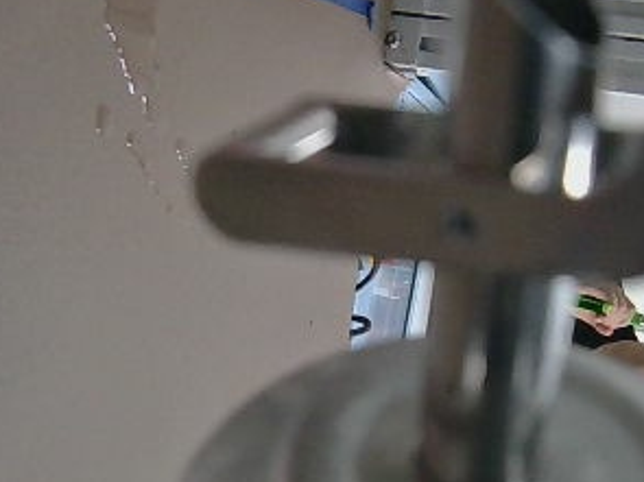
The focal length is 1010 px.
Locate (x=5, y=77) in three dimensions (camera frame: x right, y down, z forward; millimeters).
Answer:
(-94, -48, 305)

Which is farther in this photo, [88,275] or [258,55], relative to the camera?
[258,55]

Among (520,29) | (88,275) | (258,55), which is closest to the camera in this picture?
(520,29)

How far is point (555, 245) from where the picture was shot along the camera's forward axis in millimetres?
108

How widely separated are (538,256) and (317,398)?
0.145ft

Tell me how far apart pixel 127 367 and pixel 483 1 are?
1.054ft

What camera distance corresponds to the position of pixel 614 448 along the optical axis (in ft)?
0.427

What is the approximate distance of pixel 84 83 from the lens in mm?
343

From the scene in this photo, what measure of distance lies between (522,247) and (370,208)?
0.018m

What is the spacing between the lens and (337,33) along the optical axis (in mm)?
564

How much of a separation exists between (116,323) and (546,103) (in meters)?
0.306

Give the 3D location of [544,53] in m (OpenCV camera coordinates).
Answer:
(0.023, -0.019, 0.103)

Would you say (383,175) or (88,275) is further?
(88,275)

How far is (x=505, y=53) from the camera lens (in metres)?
0.105

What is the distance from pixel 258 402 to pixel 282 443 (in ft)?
0.037

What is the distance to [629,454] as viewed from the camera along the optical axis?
129 mm

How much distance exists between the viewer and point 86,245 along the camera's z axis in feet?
1.182

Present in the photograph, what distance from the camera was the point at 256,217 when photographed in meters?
0.120

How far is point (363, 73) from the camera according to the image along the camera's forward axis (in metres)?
0.613

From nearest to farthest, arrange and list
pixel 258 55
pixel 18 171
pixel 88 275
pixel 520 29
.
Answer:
pixel 520 29
pixel 18 171
pixel 88 275
pixel 258 55

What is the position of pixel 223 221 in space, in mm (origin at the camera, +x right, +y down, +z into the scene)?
(-12, -2, 123)

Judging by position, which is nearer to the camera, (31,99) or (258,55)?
(31,99)

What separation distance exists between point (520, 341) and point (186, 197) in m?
0.324
